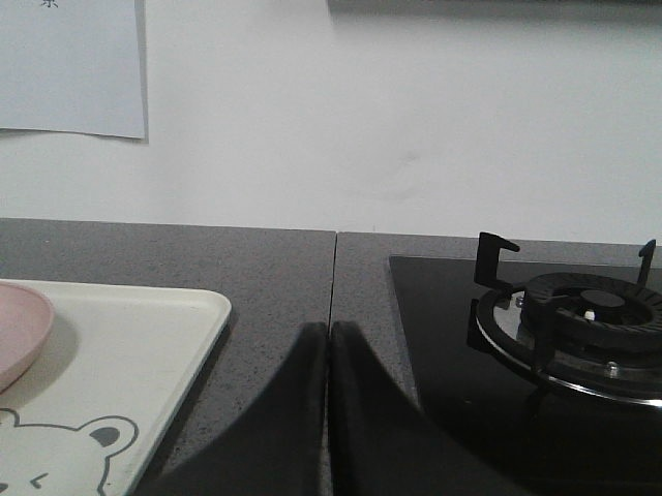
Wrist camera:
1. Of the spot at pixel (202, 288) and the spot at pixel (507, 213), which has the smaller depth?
spot at pixel (202, 288)
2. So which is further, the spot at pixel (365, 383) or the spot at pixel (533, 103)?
spot at pixel (533, 103)
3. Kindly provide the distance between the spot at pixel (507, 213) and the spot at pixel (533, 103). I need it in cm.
13.6
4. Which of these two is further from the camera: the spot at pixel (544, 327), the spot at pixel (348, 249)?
spot at pixel (348, 249)
